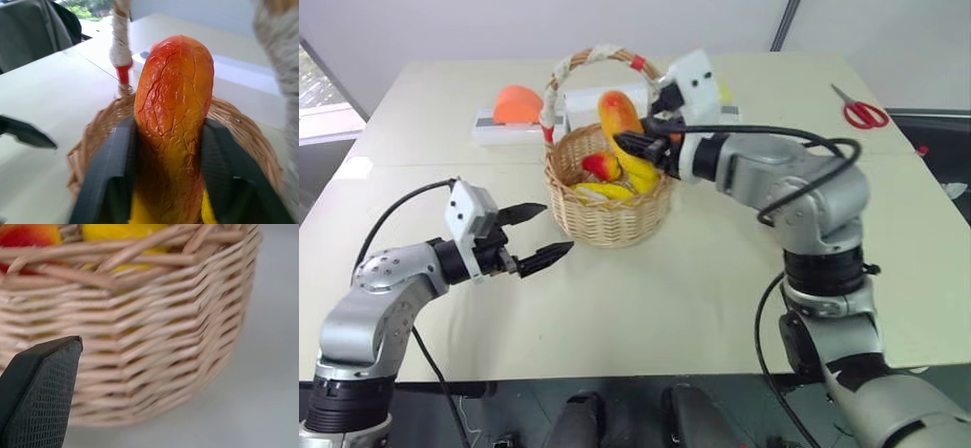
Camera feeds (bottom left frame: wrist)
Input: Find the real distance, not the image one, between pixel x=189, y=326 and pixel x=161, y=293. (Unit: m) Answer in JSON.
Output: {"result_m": 0.029}
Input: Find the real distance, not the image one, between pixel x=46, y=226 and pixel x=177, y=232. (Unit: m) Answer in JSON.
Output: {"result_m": 0.147}
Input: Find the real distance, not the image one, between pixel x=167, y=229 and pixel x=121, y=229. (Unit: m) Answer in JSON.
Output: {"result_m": 0.146}
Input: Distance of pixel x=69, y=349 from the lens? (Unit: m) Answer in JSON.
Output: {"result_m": 0.096}
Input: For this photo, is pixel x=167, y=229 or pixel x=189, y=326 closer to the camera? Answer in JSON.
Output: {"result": "pixel x=167, y=229"}
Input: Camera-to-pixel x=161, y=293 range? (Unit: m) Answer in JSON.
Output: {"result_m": 0.143}
